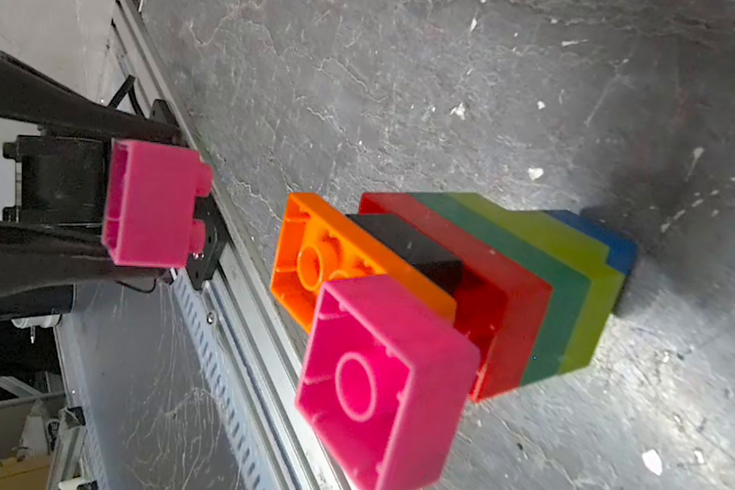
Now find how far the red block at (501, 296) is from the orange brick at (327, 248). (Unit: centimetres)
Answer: About 5.0 centimetres apart.
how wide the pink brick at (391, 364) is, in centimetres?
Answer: 3.8 centimetres, roughly.
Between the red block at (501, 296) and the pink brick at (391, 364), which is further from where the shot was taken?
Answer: Probably the red block.
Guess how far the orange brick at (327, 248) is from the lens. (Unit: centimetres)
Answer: It's roughly 16.7 centimetres from the lens.
